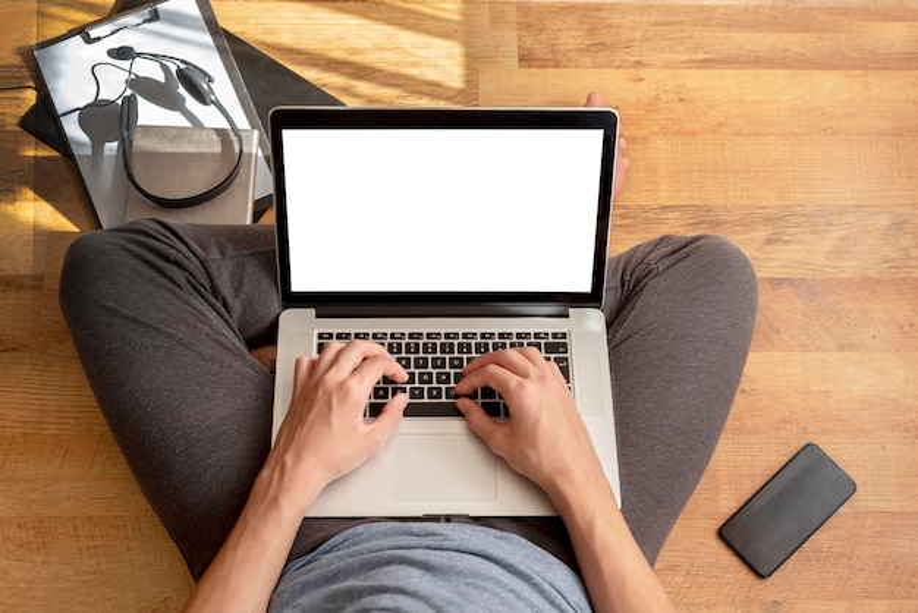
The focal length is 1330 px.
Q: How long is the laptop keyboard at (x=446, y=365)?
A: 0.26 m.
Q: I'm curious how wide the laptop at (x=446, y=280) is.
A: 0.34 m.
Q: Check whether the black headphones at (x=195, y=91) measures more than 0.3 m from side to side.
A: Nope.
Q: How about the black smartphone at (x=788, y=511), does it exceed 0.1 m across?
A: Nope.
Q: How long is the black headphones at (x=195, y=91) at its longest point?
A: 0.19 m.
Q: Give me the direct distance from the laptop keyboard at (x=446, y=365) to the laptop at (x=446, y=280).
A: 0.09 m.
